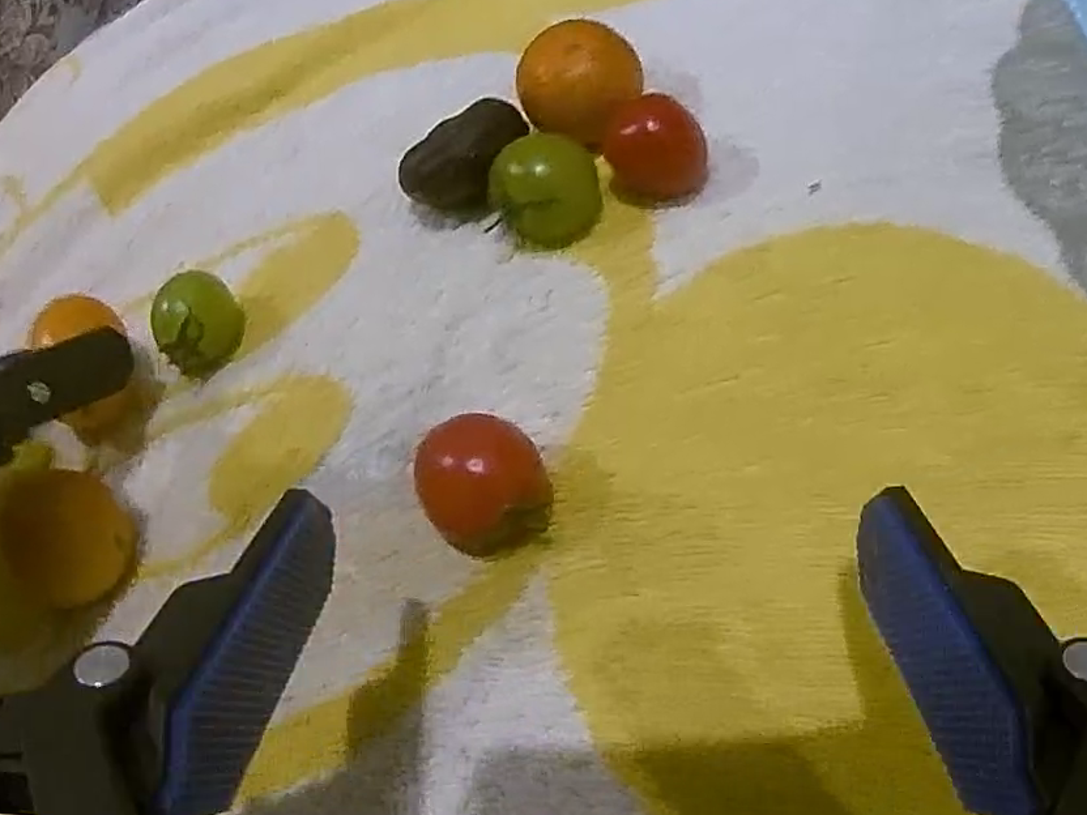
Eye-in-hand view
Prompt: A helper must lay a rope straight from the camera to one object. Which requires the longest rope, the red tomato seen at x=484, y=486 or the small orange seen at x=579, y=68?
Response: The small orange

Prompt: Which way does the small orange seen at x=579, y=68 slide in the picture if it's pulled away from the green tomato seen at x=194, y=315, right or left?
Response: Right

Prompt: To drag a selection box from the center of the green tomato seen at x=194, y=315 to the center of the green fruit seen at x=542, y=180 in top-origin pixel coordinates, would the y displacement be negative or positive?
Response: Negative

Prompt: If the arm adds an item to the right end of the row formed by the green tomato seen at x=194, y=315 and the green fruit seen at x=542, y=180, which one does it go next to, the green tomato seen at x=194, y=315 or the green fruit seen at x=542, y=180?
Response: The green fruit

